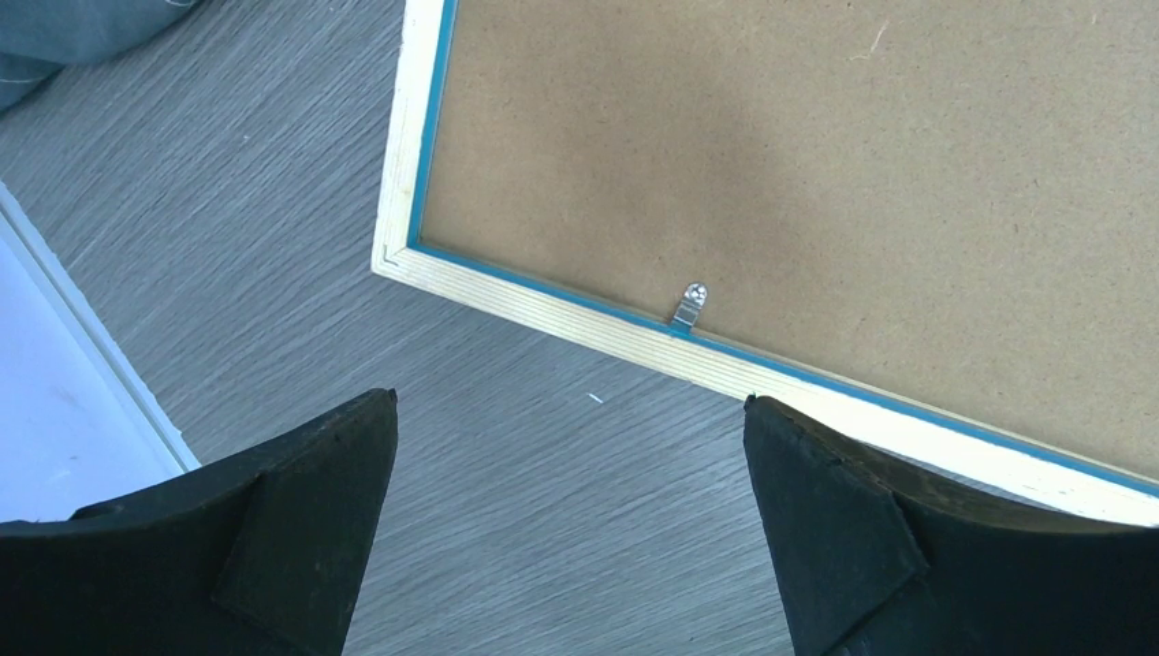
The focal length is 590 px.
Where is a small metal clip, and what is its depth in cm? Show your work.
Position in the image: (690, 302)
Opposite edges: (678, 330), (702, 282)
Span in the image = √((702 - 678)² + (330 - 282)²) = 54 px
Actual span ≈ 2.1 cm
Depth = focal length × actual span / span in the image = 590 × 2.1 / 54 = 22.9 cm
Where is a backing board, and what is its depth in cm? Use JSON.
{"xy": [822, 178], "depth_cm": 20.5}
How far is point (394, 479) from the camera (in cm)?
28.8
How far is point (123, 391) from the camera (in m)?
0.360
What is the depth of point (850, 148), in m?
0.200
